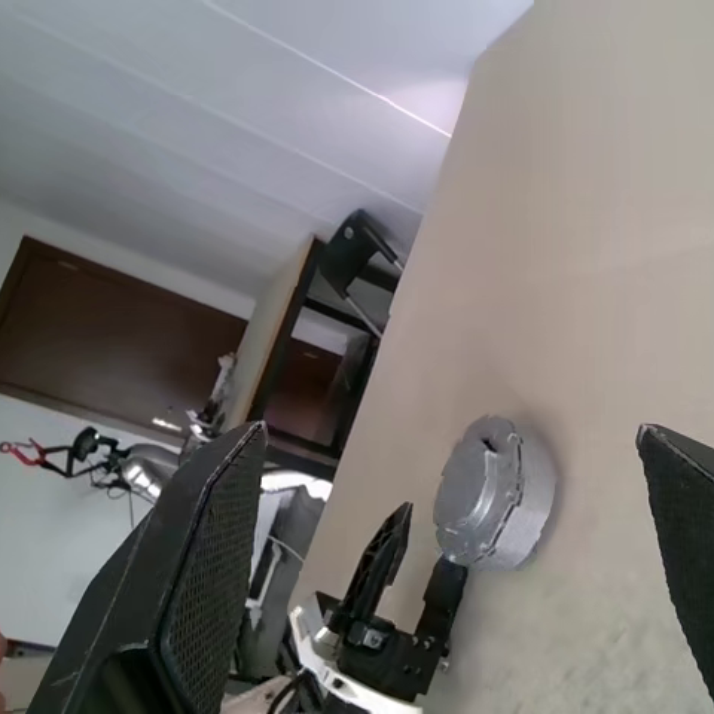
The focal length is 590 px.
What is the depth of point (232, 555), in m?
0.082
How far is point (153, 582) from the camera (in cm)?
6.6
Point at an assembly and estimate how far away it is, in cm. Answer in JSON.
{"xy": [491, 490], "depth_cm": 35.4}
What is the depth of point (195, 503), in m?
0.077
